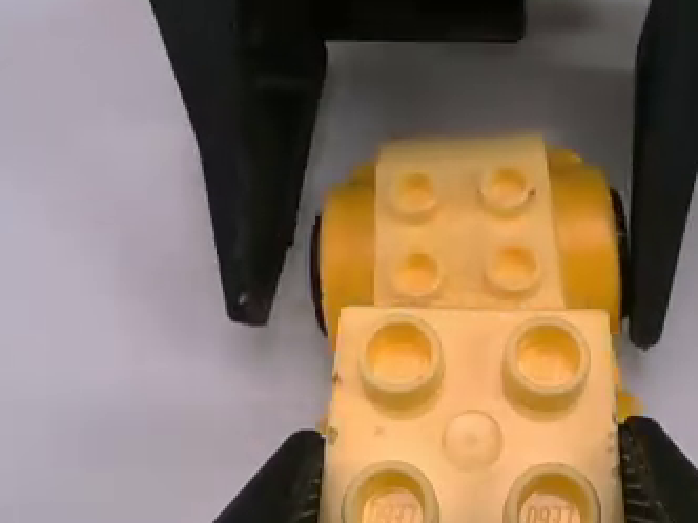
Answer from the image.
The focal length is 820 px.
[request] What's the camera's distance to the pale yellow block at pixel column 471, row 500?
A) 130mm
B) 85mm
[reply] B) 85mm
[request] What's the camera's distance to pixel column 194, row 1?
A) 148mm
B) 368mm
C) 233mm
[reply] A) 148mm
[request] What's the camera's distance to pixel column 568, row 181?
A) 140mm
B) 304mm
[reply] A) 140mm
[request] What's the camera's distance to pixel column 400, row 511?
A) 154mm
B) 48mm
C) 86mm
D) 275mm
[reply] C) 86mm
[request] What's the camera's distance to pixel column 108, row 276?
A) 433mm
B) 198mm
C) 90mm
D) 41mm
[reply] B) 198mm
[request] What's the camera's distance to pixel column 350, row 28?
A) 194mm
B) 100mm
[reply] A) 194mm
